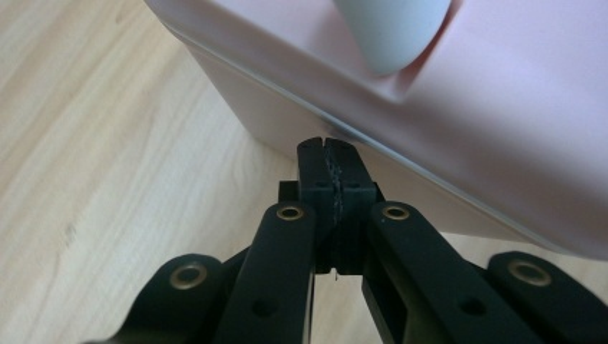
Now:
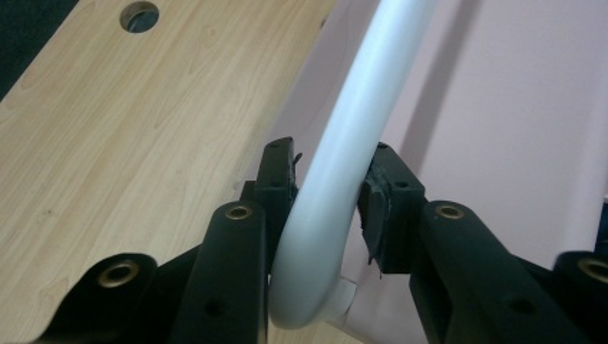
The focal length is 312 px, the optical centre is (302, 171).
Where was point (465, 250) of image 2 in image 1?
on the gripper
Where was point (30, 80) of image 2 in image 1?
out of view
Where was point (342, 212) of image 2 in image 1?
moved
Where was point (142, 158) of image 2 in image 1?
[93, 66]
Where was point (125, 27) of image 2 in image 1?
out of view
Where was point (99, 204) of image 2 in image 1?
[22, 127]
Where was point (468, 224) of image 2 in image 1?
on the gripper
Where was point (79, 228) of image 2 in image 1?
out of view
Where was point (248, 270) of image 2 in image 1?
on the gripper
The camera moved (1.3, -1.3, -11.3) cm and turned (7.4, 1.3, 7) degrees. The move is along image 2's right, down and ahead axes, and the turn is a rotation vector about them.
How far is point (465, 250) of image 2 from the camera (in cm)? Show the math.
In image 1: it moves with the camera, so can't triangulate
Depth by eye ≈ 6.5 cm
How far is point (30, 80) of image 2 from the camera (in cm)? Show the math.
In image 1: out of view, so can't triangulate
Depth by eye ≈ 36.0 cm
